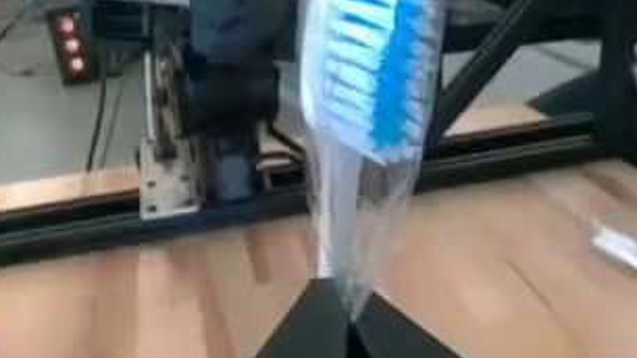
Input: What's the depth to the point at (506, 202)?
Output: 58.6 cm
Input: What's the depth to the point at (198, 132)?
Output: 54.2 cm
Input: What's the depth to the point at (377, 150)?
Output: 9.5 cm
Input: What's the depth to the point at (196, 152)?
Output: 56.4 cm
